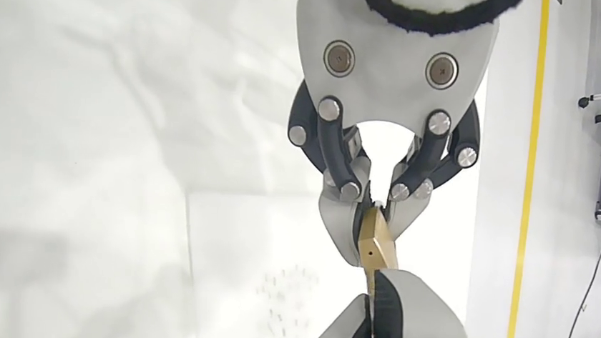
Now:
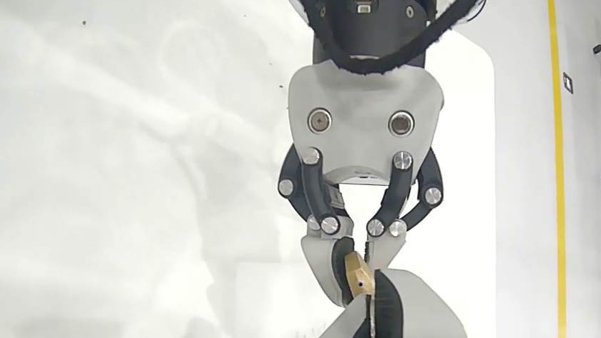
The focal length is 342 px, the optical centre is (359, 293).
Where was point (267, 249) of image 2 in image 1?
[228, 171]
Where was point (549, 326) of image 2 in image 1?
[508, 254]
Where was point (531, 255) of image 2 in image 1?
[499, 182]
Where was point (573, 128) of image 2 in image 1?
[557, 44]
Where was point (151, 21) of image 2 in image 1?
out of view
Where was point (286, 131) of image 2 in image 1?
[247, 19]
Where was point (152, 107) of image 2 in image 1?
out of view
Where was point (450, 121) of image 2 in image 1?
hidden
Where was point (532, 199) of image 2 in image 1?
[507, 121]
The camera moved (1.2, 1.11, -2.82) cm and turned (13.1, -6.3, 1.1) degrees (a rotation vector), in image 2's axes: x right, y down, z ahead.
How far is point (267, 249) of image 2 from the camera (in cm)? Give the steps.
Same point in image 1: (228, 171)
Lens distortion: small
With the camera's turn undone = (228, 171) rotated by (-13.1, 6.3, -1.1) degrees = (274, 258)
Shift in y = 258 - 249 = 9 px, too small to triangulate
Estimated depth ≈ 34.7 cm
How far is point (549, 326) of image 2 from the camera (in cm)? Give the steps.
Same point in image 1: (508, 254)
Lens distortion: small
With the camera's turn undone = (508, 254) rotated by (-13.1, 6.3, -1.1) degrees = (555, 329)
Shift in x = 555 - 549 = 6 px, too small to triangulate
Estimated depth ≈ 188.4 cm
